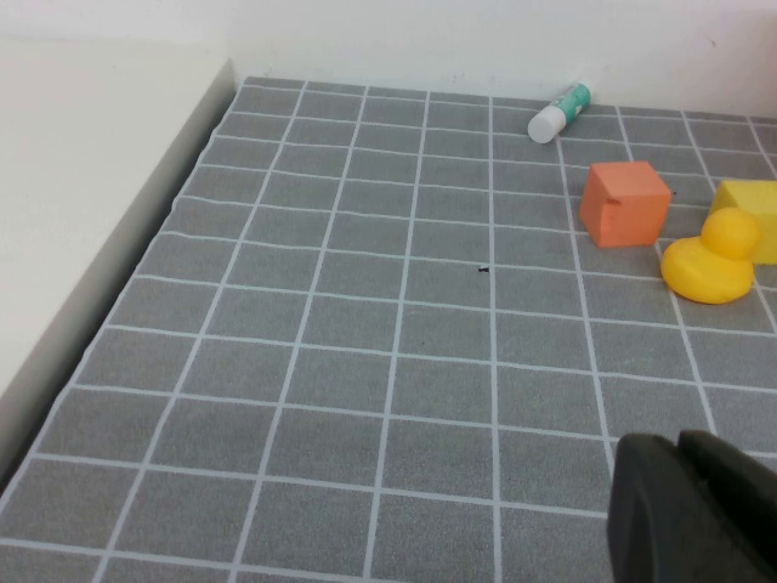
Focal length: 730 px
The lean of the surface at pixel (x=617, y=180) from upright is 86°.
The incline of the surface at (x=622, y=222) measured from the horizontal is 89°.
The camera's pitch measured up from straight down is 50°.
